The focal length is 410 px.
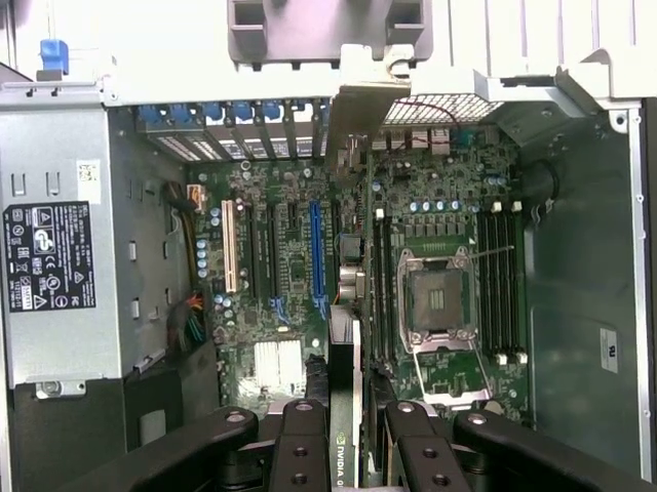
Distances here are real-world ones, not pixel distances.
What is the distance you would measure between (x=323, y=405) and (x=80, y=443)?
0.203 metres

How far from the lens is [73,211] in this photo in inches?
9.38

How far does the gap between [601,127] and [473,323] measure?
20.5 centimetres

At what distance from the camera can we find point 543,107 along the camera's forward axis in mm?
281

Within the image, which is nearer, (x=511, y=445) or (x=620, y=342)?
(x=511, y=445)

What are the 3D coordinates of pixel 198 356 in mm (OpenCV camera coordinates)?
(-103, 84, 320)

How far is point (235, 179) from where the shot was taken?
0.387 metres

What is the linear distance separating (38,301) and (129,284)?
50 mm

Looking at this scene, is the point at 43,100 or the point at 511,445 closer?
the point at 511,445

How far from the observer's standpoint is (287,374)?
38.8cm

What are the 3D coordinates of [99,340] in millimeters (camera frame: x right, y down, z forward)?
(-137, 54, 240)

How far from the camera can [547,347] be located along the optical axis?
0.370 m

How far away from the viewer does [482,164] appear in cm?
39.7

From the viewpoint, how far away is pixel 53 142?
0.779 ft

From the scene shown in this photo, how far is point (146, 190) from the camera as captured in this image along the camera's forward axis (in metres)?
0.293

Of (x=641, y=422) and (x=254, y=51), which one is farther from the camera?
(x=254, y=51)

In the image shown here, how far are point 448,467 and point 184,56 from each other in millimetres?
437

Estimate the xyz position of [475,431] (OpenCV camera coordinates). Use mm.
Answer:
(35, 42, 94)

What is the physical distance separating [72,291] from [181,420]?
0.112 metres

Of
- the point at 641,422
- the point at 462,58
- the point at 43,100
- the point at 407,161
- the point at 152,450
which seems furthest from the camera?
the point at 462,58

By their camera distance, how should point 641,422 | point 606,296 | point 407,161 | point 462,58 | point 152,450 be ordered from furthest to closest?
1. point 462,58
2. point 407,161
3. point 606,296
4. point 641,422
5. point 152,450

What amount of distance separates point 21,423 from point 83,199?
138mm

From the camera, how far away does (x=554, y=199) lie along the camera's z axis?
34.9cm
